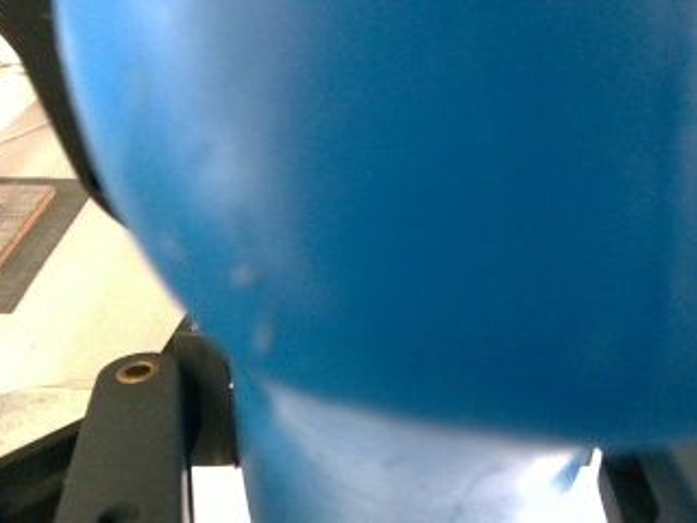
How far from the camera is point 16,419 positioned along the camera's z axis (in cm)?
33.1

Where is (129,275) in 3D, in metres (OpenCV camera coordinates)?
(-0.597, 0.039, 1.264)

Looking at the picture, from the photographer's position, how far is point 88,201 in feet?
4.953

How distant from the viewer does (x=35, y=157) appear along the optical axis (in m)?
1.714

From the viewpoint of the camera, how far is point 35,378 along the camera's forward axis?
3.309ft

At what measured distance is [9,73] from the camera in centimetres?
232.1

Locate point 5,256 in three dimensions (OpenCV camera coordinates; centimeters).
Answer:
(-96.7, -1.5, 128.5)

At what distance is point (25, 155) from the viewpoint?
1718mm

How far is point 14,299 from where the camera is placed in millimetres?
1175

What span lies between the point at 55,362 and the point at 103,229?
0.498 metres

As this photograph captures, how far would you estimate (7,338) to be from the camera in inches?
42.58

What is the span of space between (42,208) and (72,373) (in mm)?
703
